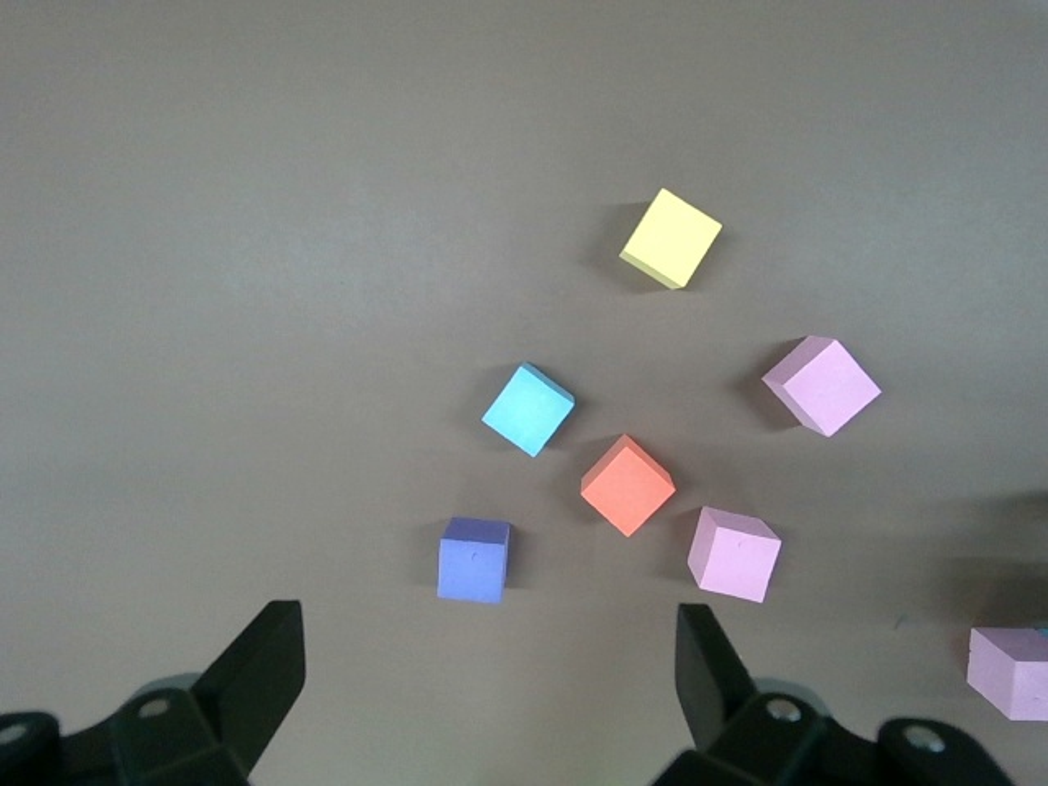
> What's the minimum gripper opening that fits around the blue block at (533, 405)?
58 mm.
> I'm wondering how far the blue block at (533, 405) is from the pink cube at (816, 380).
247 mm.
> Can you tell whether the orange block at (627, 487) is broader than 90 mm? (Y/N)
N.
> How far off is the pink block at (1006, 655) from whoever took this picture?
585 mm.
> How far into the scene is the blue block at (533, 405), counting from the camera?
567 mm.
